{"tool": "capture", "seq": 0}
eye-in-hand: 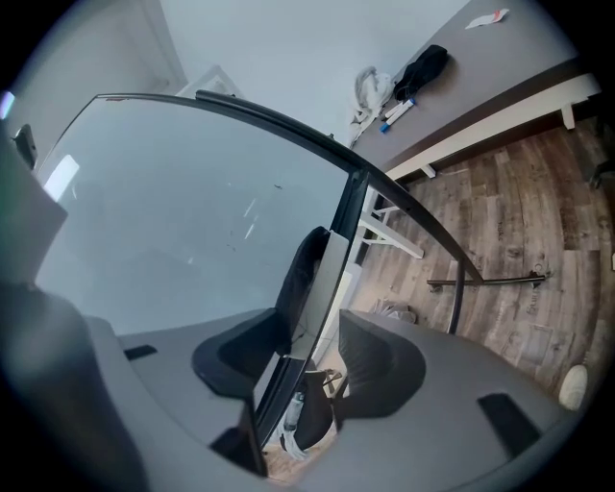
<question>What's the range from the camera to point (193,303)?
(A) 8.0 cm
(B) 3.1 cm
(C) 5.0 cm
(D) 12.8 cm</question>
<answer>(D)</answer>
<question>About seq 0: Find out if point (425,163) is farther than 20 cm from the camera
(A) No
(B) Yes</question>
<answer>(B)</answer>
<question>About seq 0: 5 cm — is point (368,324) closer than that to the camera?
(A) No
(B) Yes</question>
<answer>(A)</answer>
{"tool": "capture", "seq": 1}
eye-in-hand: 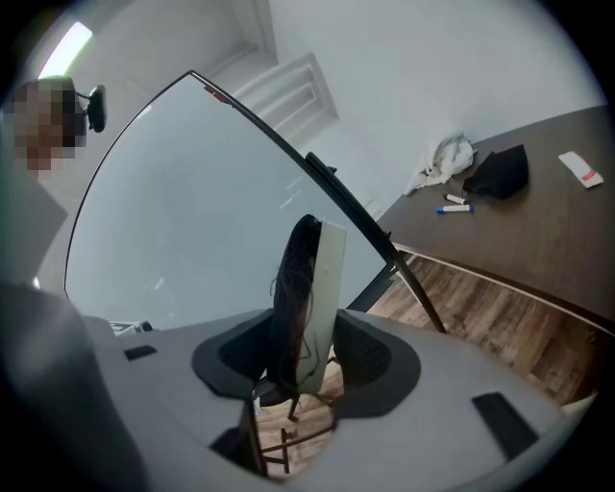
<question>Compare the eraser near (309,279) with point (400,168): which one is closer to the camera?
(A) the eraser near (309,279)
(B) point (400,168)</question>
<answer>(A)</answer>
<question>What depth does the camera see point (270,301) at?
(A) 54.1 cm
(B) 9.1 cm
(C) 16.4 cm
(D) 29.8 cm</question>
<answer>(D)</answer>
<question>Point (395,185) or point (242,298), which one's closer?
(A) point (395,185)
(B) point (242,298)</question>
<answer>(B)</answer>
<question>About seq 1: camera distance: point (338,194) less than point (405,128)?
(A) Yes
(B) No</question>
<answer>(A)</answer>
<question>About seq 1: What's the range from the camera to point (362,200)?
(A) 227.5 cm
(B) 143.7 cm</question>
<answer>(B)</answer>
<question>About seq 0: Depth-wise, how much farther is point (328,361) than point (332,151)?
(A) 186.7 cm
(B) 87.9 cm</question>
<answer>(B)</answer>
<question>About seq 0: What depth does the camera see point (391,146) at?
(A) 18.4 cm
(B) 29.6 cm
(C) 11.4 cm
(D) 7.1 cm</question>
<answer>(B)</answer>
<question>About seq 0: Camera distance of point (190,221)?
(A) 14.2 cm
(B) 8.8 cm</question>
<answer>(A)</answer>
